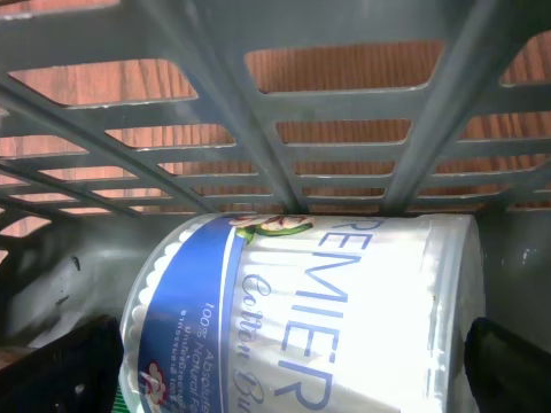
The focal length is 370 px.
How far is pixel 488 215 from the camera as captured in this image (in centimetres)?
14.3

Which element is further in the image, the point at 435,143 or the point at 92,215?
the point at 92,215

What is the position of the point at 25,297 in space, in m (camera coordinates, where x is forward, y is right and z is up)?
(0.180, -0.118, -0.043)

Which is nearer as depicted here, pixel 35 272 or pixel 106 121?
pixel 106 121

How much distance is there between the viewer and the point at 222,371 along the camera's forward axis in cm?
8.7

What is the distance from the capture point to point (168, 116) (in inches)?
2.71

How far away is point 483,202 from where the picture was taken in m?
0.12

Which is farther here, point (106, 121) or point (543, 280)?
point (543, 280)

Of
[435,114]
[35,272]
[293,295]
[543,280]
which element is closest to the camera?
[435,114]

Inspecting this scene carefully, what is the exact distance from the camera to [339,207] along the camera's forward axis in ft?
0.44

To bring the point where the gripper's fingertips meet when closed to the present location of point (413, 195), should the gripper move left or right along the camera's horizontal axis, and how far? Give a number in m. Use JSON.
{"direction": "right", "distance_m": 0.040}

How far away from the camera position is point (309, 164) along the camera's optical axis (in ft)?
0.31

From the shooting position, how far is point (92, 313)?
0.18 m

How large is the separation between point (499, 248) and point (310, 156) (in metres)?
0.11

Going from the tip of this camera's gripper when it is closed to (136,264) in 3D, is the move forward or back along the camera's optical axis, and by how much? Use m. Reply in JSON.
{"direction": "forward", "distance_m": 0.081}

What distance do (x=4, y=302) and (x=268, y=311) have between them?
153 mm

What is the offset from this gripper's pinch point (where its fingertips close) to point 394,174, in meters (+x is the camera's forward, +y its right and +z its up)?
(0.002, 0.028, 0.042)

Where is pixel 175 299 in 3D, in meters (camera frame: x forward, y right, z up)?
(0.095, -0.025, -0.024)

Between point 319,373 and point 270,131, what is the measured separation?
0.05 meters

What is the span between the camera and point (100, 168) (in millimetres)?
104

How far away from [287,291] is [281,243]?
1.4 centimetres

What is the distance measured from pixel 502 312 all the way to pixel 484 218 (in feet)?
0.13

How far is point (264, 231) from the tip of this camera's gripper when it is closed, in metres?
0.03

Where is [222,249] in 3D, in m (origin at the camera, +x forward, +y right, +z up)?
(0.101, -0.014, -0.012)

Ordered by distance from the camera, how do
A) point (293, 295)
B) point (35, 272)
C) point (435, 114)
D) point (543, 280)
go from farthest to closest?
point (35, 272), point (543, 280), point (293, 295), point (435, 114)

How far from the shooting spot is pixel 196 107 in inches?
2.54

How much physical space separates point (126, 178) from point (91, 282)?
92 millimetres
